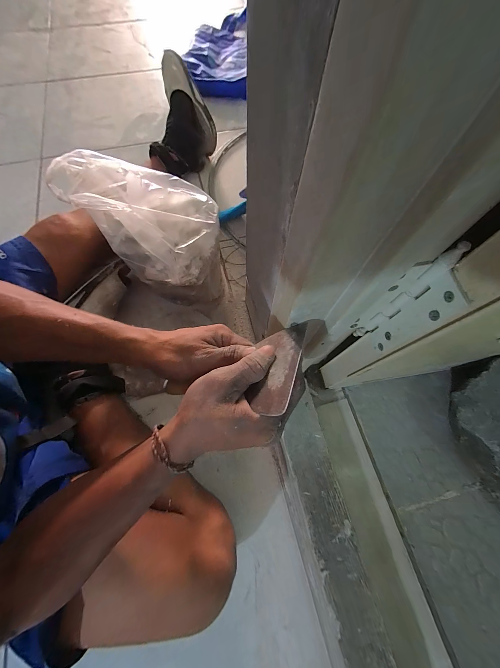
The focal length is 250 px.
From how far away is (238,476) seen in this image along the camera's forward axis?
39.4 centimetres

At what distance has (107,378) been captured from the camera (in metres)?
0.424

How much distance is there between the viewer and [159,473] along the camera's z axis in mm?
197

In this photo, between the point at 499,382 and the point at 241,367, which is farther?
the point at 499,382

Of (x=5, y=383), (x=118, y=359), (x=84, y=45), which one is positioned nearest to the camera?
(x=118, y=359)

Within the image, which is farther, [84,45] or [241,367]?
[84,45]

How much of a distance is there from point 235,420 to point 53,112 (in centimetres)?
108.6

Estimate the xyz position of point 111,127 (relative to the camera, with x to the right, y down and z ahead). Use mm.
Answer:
(-423, -633, 760)

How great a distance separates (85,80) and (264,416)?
4.058 feet

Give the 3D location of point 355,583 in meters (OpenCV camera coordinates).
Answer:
(0.135, 0.318, 0.317)

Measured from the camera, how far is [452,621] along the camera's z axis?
0.351 m

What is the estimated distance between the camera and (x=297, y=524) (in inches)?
14.85

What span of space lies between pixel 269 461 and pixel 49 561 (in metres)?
0.285

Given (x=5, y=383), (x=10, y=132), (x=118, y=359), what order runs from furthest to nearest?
(x=10, y=132)
(x=5, y=383)
(x=118, y=359)

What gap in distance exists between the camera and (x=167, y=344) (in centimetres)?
23.3

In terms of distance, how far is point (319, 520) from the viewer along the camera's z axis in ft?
1.123

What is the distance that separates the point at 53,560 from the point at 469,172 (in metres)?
0.353

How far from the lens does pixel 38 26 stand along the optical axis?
1.002 metres

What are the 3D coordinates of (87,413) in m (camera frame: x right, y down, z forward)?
(-0.245, 0.119, 0.372)

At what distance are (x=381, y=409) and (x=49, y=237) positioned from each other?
2.209 feet

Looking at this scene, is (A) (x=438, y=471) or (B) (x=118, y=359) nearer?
(B) (x=118, y=359)

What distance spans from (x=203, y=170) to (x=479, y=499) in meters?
0.909

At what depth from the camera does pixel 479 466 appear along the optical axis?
1.286 feet
